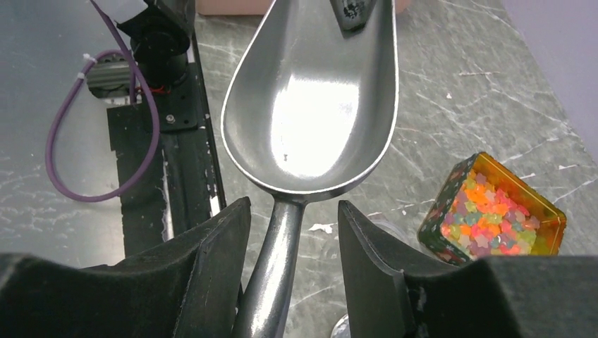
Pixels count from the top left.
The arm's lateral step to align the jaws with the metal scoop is 0.009 m right.
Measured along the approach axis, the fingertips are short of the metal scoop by 0.058 m.
